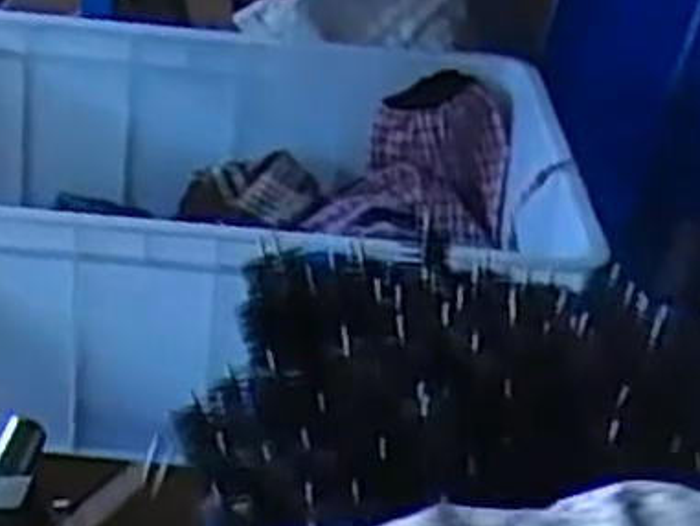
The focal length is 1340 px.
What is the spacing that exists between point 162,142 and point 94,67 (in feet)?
0.350

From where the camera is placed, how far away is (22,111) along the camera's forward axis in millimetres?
1313

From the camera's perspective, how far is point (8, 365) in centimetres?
108.5

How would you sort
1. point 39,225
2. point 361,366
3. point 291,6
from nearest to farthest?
point 361,366 → point 39,225 → point 291,6

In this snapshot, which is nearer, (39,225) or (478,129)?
(39,225)

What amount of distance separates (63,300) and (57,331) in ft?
0.113

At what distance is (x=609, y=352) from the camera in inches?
28.29

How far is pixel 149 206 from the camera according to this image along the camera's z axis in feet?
4.591

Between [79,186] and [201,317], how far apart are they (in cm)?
37.6

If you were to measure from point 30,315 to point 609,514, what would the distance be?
2.619 ft

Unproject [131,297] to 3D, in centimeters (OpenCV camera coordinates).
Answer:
(-17.1, 2.7, 104.4)

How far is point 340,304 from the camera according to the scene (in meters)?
0.769

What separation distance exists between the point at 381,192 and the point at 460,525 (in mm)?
1041

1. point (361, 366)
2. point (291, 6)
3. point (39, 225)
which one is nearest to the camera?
point (361, 366)

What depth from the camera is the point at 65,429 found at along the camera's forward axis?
1.124 metres

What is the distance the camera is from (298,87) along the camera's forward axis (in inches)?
52.13

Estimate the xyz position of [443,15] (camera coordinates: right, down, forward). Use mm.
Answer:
(96, -255, 1392)

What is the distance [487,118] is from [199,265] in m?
0.449

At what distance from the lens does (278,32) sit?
1299 millimetres

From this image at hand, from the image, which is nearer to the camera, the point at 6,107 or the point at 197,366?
the point at 197,366

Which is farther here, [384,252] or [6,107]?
[6,107]

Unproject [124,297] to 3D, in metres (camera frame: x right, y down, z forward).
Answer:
(-0.178, 0.027, 1.046)

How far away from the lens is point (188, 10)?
59.26 inches
